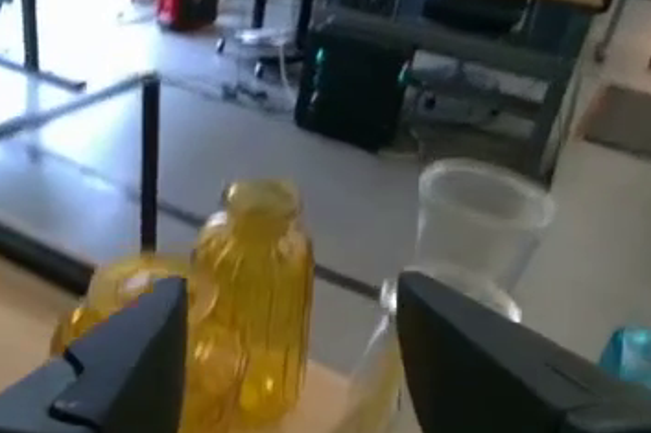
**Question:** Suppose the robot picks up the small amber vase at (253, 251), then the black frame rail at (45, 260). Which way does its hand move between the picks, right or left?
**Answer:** left

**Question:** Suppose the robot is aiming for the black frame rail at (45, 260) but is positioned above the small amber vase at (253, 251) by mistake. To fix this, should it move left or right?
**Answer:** left

